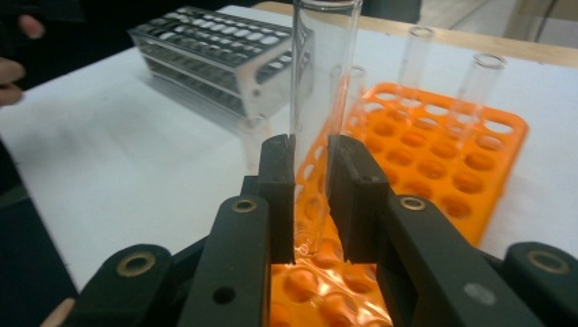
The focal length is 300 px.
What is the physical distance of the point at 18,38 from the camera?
0.289 meters

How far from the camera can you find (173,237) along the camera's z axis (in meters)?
0.242

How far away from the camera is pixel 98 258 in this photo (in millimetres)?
239

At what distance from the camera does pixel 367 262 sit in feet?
0.277

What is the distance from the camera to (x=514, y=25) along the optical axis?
1299mm

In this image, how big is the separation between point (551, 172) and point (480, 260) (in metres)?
0.255

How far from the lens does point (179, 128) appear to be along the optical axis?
13.92 inches

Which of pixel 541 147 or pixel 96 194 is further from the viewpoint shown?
pixel 96 194

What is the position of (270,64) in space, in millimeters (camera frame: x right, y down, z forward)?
(-19, -107, 321)

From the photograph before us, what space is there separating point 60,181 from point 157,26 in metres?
0.237

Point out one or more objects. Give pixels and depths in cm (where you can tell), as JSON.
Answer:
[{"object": "clear glass test tube", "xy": [323, 101]}, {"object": "orange rack", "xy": [436, 150], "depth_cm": 21.0}]

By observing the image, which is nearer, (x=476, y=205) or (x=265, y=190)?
(x=265, y=190)

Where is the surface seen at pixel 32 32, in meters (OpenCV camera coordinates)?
(-0.253, -0.129, 0.290)

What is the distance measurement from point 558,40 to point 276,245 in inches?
76.32

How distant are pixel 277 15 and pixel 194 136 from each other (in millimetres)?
379

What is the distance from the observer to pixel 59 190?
1.000ft

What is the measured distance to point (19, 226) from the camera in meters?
0.328

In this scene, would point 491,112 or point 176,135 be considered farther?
point 176,135
